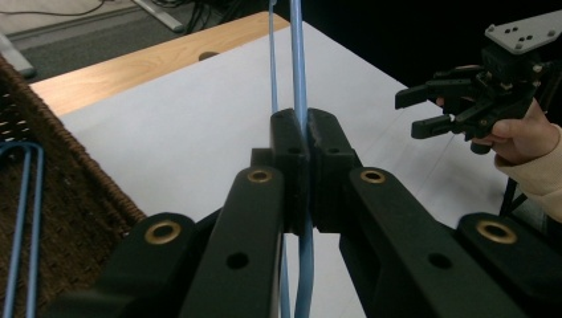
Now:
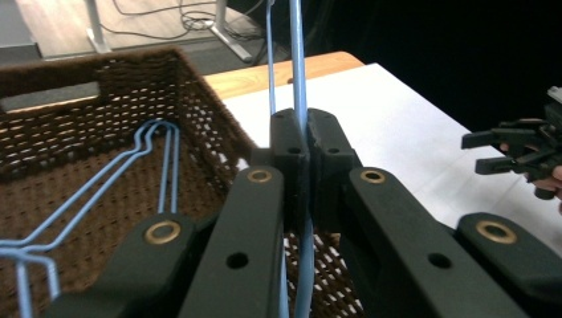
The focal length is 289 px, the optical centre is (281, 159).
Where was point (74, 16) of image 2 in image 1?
out of view
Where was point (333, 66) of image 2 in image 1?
[254, 31]
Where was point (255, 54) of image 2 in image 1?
[186, 22]
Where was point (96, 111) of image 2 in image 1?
out of view
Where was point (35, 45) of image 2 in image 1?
out of view
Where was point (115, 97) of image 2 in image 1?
out of view
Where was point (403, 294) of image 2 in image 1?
on the gripper
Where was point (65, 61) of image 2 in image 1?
out of view
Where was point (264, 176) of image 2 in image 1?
on the gripper
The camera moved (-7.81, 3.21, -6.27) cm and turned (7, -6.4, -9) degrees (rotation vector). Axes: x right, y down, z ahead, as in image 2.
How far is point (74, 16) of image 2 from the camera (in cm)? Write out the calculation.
In image 1: out of view, so can't triangulate
Depth by eye ≈ 167.9 cm
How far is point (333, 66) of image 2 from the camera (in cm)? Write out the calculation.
In image 1: (254, 31)
Lens distortion: small
With the camera's turn undone = (254, 31) rotated by (-7, 6.4, 9) degrees = (303, 71)
Shift in x = 303 − 333 = -30 px
Pixels from centre = 303 − 281 = 22 px
Depth = (focal length × move right − pixels from centre × move ahead) / shift = (289 × (-7.81) − 22 × (-6.27)) / (-30) = (-2257.09 − (-137.94)) / (-30) = -2119.15 / (-30) = 70.6 cm
